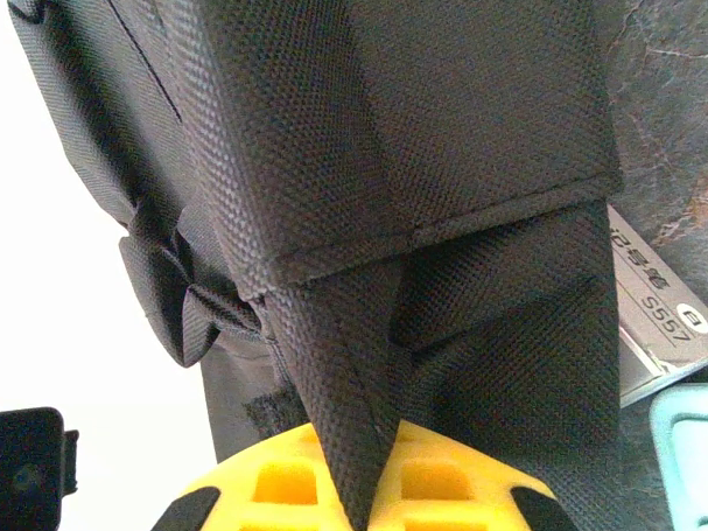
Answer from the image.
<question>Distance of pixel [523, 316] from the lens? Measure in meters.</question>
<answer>0.083</answer>
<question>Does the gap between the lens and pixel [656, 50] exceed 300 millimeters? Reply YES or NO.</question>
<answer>NO</answer>
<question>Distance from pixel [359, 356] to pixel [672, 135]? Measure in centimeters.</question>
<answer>12.0</answer>
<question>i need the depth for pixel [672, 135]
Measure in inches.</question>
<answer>4.9</answer>
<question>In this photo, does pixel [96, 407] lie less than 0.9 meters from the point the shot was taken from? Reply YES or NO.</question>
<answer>YES</answer>
